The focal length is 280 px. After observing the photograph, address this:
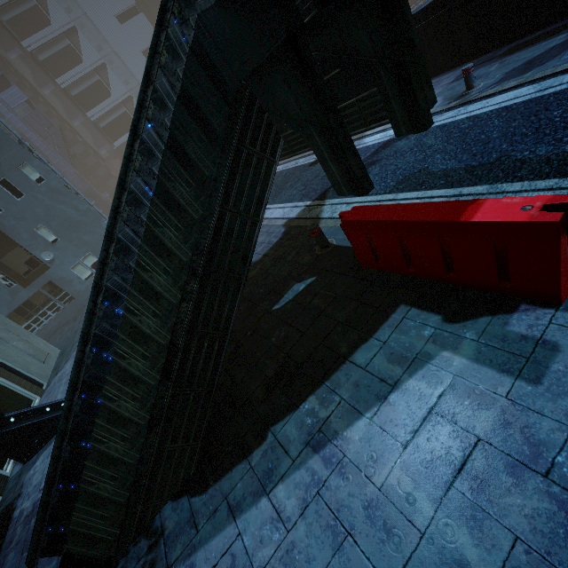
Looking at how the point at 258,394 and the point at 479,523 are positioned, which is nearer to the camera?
the point at 479,523

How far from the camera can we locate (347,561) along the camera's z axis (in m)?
2.21

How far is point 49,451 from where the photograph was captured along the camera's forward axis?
256 inches

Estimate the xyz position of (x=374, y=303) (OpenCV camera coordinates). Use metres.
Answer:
(1.26, 0.28, 3.97)

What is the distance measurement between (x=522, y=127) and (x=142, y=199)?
6299 millimetres

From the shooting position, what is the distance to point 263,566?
2510mm

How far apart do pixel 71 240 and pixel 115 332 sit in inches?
827

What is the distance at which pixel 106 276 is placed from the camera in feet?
8.93

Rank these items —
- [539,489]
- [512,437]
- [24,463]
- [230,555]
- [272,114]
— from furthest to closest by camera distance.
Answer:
[24,463]
[272,114]
[230,555]
[512,437]
[539,489]

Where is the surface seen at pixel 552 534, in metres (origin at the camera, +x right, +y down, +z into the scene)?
(1.66, 1.55, 1.75)

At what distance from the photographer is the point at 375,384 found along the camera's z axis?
3.11 m

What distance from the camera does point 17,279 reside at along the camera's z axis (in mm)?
21656

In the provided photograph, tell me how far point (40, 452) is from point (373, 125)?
32.2 feet

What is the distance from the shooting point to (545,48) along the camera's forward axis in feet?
21.9

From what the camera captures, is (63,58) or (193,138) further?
(63,58)

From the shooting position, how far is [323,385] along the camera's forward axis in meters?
3.49

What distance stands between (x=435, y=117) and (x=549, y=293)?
683cm

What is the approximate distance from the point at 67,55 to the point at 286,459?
73.8m

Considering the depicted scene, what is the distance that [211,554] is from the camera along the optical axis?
2.84 meters

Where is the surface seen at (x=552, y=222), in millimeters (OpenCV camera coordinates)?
(2112, -485, 2234)

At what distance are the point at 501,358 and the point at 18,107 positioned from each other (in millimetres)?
66645

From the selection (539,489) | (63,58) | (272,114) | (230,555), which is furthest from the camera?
(63,58)

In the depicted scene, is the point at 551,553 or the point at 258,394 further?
the point at 258,394
